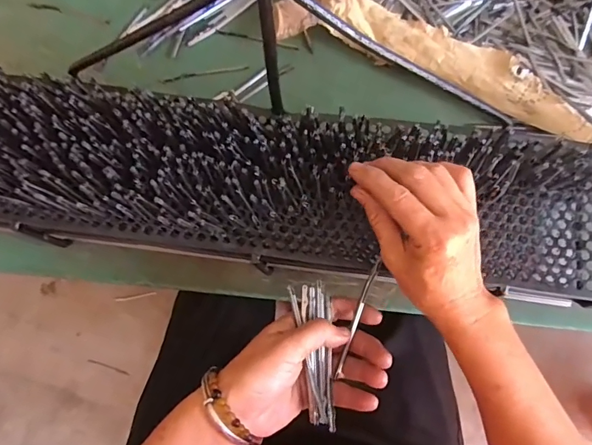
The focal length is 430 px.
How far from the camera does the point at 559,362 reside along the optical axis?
3.127 ft

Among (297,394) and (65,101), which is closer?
(297,394)

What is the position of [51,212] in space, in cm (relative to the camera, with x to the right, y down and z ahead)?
(-21.8, -0.8, 40.0)

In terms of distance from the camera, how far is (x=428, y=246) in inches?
10.67

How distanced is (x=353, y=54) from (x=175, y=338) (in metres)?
0.397

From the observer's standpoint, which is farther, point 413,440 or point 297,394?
point 413,440

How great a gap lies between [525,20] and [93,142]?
48.8 centimetres

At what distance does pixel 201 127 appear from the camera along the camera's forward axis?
1.197 ft

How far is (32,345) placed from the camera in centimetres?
109.9

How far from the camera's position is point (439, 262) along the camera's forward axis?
274 millimetres

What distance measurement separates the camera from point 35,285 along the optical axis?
1118mm

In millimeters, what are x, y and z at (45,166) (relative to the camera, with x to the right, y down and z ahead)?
(-206, -46, 370)

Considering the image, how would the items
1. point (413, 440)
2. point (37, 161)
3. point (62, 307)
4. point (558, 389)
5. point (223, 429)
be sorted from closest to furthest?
point (223, 429) < point (37, 161) < point (413, 440) < point (558, 389) < point (62, 307)

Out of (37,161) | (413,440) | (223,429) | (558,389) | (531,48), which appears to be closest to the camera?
(223,429)

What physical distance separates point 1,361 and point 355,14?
115.9 centimetres

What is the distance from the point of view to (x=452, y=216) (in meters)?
0.274

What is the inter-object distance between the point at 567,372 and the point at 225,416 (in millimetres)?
974

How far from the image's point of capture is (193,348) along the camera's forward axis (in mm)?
496

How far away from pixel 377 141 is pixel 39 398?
108.0 centimetres

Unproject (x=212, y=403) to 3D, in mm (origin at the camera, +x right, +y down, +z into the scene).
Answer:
(-56, 124, 293)

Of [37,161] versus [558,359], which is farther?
[558,359]

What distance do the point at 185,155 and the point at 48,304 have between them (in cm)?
95.2

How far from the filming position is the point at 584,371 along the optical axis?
3.093 ft
